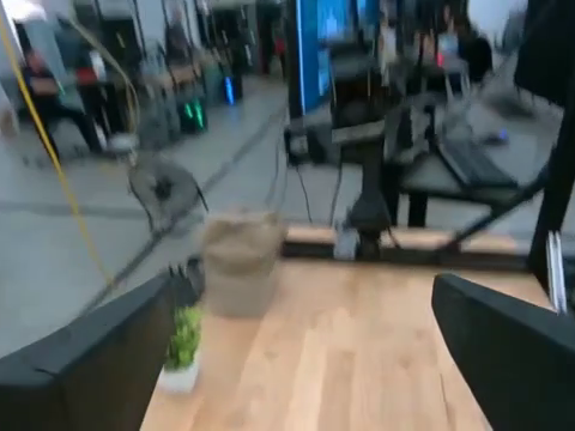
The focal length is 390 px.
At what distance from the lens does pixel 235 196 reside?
3.57 meters

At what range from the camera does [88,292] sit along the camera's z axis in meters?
2.37

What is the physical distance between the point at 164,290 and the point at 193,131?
587.6 centimetres

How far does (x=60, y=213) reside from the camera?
11.479ft

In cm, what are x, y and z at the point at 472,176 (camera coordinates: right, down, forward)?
(54.0, -11.4, 117.0)

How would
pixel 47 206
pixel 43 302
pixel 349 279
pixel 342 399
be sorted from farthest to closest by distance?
pixel 47 206, pixel 43 302, pixel 349 279, pixel 342 399

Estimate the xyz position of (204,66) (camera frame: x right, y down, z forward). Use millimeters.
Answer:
(-1234, -2195, 5649)

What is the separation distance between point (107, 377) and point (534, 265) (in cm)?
100.0

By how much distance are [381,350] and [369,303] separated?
0.433 ft

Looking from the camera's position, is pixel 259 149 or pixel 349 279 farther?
pixel 259 149

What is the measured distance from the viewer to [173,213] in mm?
3054

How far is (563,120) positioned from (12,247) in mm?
3512

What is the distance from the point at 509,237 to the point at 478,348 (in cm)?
106.4

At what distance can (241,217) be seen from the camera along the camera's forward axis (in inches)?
33.05

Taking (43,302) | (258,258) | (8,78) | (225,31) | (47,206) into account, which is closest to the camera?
(258,258)

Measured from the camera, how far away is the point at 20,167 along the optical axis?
4798 mm

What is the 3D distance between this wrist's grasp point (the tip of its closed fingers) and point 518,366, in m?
0.05

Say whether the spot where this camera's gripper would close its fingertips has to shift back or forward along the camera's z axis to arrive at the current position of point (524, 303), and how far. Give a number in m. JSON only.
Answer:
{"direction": "back", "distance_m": 0.023}

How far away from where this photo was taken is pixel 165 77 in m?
5.25

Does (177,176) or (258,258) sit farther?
(177,176)

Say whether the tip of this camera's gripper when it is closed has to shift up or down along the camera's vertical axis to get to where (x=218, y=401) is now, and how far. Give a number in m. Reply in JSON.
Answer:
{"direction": "down", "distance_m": 0.285}

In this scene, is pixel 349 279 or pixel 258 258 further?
pixel 349 279

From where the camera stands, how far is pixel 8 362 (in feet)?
0.19

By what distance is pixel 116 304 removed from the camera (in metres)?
0.08

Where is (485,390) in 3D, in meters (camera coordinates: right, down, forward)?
(0.044, 0.039, 0.087)

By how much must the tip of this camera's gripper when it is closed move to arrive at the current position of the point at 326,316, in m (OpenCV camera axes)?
(0.075, 0.187, 0.690)

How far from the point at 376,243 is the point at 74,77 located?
4.78 meters
